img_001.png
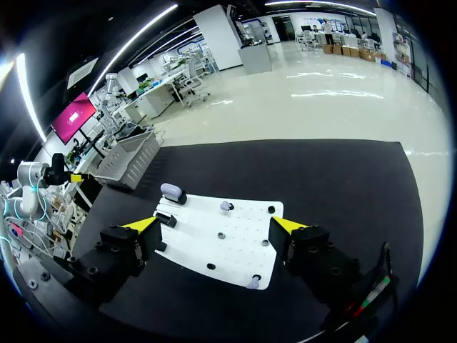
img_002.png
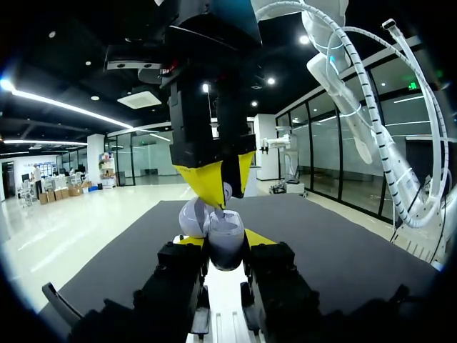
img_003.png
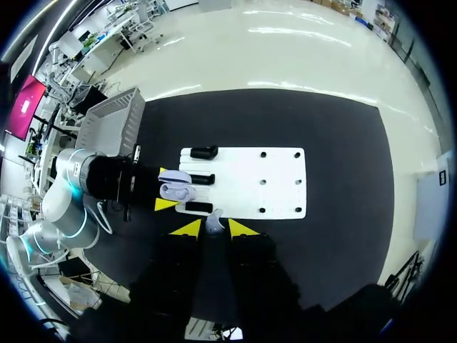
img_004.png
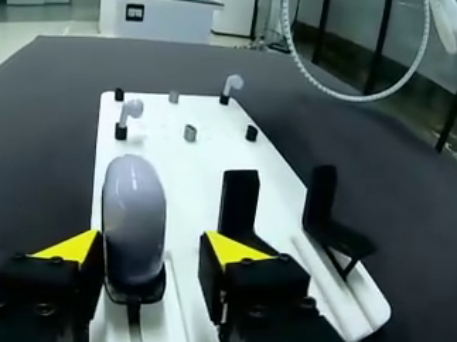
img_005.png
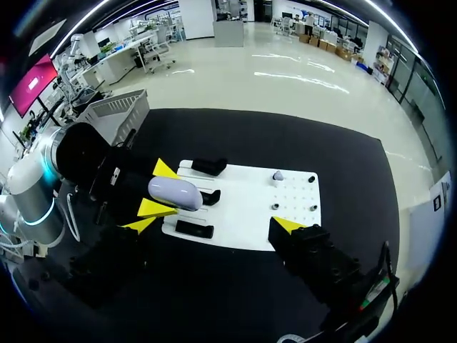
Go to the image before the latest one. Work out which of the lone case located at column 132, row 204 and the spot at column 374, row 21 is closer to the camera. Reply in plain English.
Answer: The nearer one is the lone case located at column 132, row 204.
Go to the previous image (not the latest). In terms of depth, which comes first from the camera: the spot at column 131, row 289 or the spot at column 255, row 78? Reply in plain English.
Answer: The spot at column 131, row 289 is closer to the camera.
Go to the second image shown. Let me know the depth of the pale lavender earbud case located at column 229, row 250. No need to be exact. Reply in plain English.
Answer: Roughly 9 cm.
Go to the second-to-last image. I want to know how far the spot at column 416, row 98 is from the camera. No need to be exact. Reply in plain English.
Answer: Roughly 225 cm from the viewpoint.
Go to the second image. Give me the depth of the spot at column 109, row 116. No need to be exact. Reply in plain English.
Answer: Maybe 322 cm.
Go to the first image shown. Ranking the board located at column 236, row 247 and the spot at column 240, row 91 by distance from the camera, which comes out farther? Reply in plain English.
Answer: The spot at column 240, row 91, I'd say.
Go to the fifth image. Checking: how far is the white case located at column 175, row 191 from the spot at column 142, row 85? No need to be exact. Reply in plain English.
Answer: Around 288 cm, point to point.
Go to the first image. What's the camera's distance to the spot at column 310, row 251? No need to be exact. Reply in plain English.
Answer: Estimated at 6 cm.
